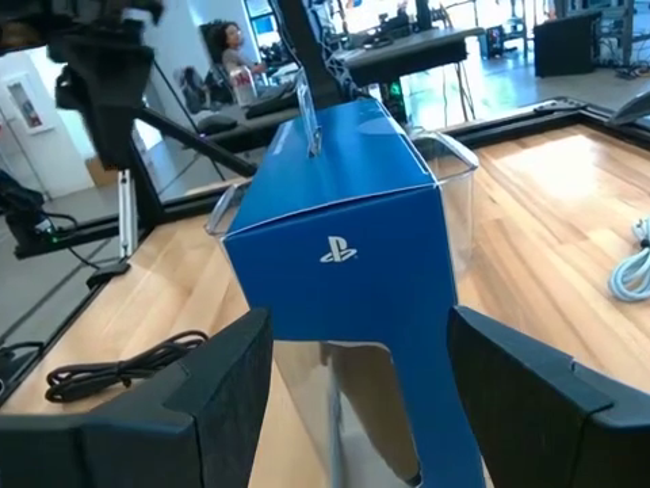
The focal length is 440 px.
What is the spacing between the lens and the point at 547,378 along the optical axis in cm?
6.8

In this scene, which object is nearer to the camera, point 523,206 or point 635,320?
point 635,320

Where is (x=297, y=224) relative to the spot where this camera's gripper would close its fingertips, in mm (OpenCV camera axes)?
(-18, -25, 15)

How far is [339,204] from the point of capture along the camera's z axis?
0.123m

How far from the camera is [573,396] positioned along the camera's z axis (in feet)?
0.207

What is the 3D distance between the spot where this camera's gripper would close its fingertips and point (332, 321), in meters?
0.031

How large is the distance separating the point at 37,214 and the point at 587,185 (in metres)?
0.855

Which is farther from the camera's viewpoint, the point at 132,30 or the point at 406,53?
the point at 406,53

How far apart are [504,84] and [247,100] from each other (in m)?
3.831

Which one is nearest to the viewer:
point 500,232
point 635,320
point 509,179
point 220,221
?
point 635,320

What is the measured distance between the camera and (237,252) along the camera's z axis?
0.418ft

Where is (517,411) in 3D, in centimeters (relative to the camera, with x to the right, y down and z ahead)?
(3.3, 2.9, 7.6)

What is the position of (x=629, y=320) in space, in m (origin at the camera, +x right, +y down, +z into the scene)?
(0.210, 0.053, 0.301)

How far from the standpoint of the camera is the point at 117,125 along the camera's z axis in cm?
31.2

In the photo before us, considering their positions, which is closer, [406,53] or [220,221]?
[220,221]

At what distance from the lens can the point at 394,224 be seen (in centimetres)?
12.4

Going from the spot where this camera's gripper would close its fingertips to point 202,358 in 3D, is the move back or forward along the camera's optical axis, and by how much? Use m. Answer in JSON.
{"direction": "back", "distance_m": 0.033}

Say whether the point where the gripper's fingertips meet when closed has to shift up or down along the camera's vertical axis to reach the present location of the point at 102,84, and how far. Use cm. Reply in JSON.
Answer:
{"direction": "up", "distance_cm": 12.9}

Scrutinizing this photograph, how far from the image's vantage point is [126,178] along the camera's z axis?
712 millimetres

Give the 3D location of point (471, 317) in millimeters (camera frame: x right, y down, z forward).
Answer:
(33, 16, 98)

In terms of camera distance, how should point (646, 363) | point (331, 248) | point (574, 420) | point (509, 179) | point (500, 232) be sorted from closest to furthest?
point (574, 420)
point (331, 248)
point (646, 363)
point (500, 232)
point (509, 179)

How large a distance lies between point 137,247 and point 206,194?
154 mm

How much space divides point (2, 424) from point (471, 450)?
0.169 meters

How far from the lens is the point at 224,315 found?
0.442m

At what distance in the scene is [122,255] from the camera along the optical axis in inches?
26.10

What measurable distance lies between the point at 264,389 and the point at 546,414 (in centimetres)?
5.6

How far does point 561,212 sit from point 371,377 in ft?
1.263
